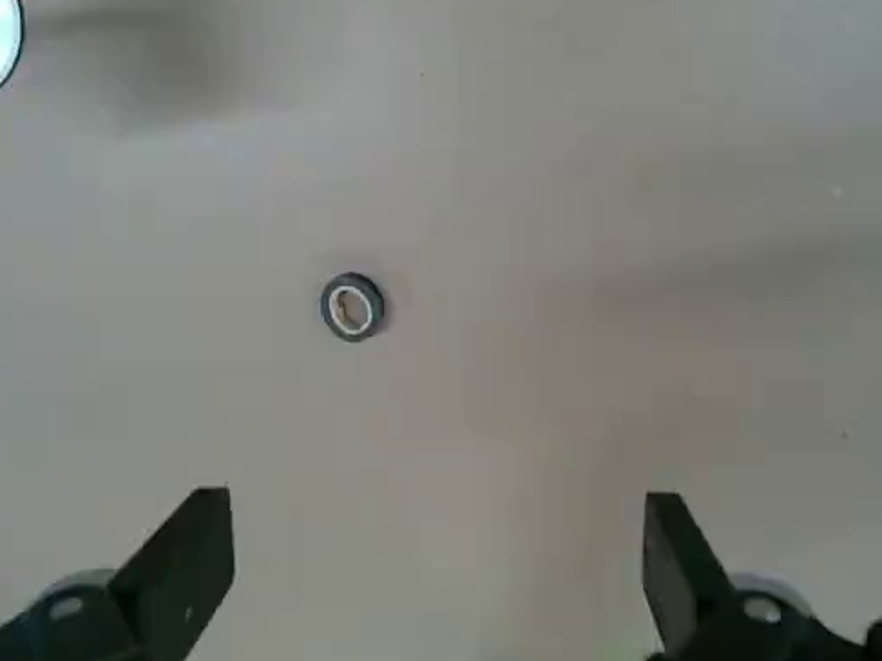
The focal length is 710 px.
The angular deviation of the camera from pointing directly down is 18°.
